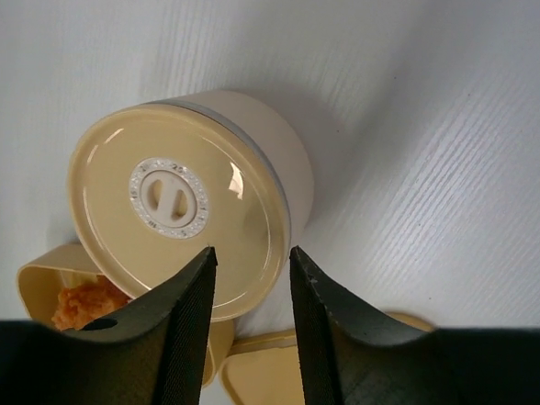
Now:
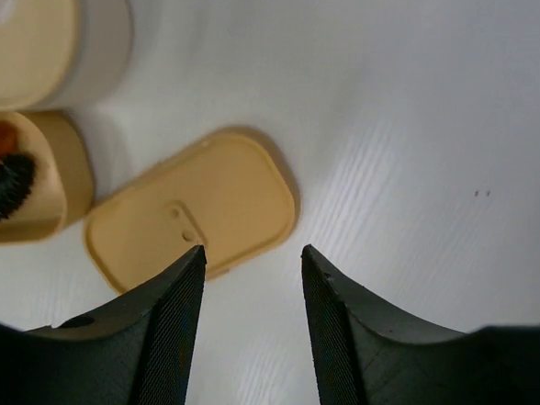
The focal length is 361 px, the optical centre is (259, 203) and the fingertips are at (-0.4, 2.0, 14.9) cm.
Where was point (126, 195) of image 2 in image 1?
[268, 351]
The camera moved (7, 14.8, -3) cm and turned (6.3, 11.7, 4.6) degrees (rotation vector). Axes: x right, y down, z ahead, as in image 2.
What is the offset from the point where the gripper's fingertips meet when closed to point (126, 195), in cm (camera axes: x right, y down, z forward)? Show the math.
Same point in image 1: (268, 351)
Lens distortion: small
With the camera's turn undone = (268, 351) rotated by (-6.3, -11.7, -4.6) degrees = (207, 404)
Parallax in y = 404 - 195 = 209 px
Pixels from centre = 404 - 203 = 201 px
Depth = (focal length * move down - pixels from centre * move ahead) / parallax = (361 * 14.8 - 201 * (-3)) / 209 = (5342.8 - (-603)) / 209 = 5945.8 / 209 = 28.4 cm
Right of the camera = (x - centre x) * depth / focal length = (126 - 259) * 28.4 / 361 = -10.5 cm
Down from the camera = (y - centre y) * depth / focal length = (195 - 203) * 28.4 / 361 = -0.6 cm
Offset = (right, down, depth) - fingertips = (-10.5, -0.6, 28.4) - (-0.4, 2.0, 14.9) = (-10.1, -2.6, 13.5) cm
Between the fingers? no
